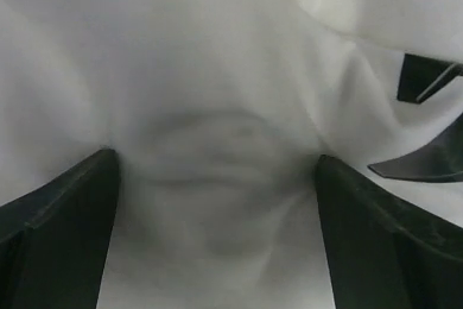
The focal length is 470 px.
Where along the depth axis is the white garment at (x=200, y=59), counting from the camera? About 0.128 m
Is my end effector aligned on the white garment at (x=200, y=59) inside 0.02 m? True or false? False
